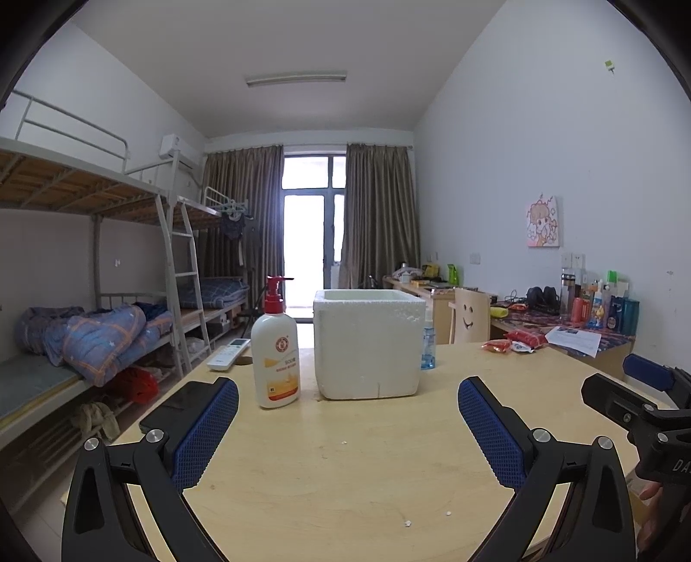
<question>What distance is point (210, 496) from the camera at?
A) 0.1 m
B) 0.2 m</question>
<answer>B</answer>
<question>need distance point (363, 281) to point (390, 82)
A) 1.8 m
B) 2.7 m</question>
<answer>B</answer>
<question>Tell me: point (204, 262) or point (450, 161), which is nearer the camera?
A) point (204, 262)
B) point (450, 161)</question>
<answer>B</answer>
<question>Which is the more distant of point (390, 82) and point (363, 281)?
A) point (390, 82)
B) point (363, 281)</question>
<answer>B</answer>
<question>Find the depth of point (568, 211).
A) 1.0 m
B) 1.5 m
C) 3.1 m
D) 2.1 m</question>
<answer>A</answer>
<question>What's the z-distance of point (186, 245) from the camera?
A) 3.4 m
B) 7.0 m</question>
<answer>A</answer>
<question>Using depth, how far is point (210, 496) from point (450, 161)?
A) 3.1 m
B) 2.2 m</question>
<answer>A</answer>
